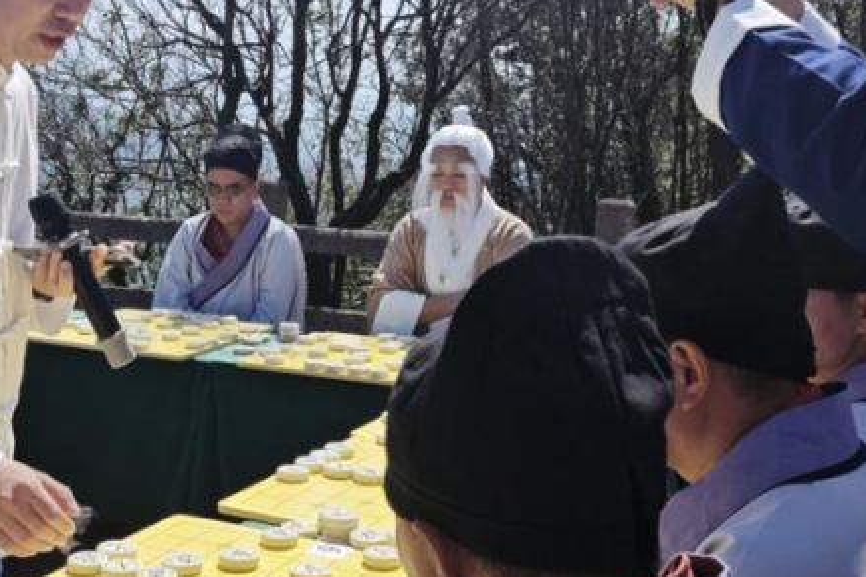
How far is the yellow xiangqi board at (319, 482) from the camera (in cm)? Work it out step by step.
Endpoints: (217, 511), (385, 498)
True size: about 37.5 cm
Size in pixels = sqrt((385 - 217)^2 + (511 - 498)^2) = 169 px
Focal length: about 1170 px
Distance from the camera = focal length * true size / size in pixels = 1170 * 37.5 / 169 = 259.6 cm
